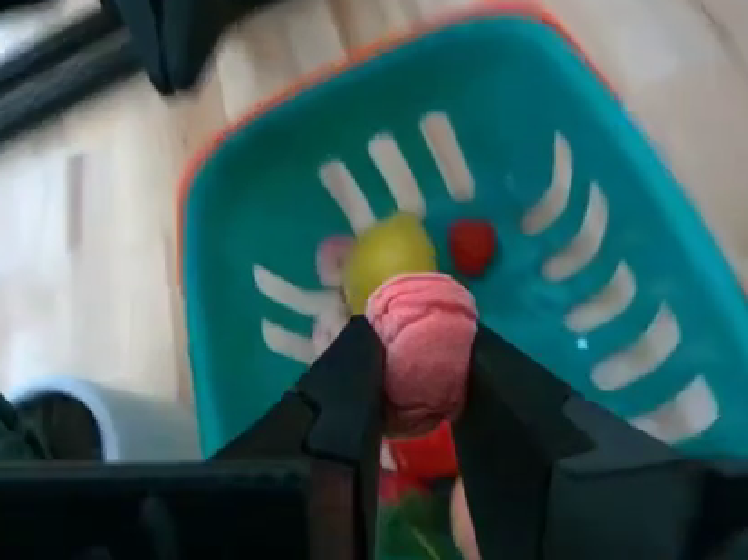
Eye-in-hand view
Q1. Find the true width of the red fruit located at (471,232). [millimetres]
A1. 21 millimeters.

